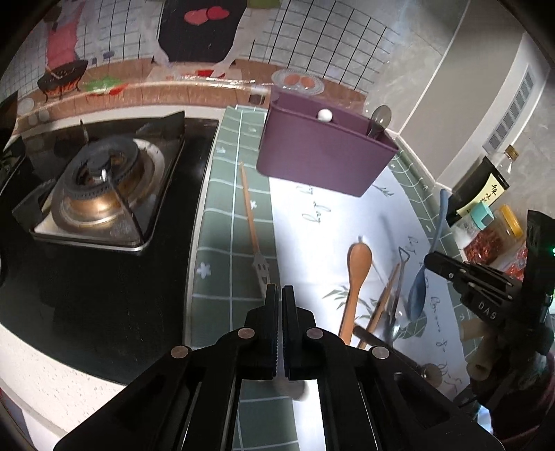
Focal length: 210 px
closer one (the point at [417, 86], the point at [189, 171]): the point at [189, 171]
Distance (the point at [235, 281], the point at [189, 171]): 0.162 m
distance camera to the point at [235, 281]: 0.197 m
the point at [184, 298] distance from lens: 0.172 m
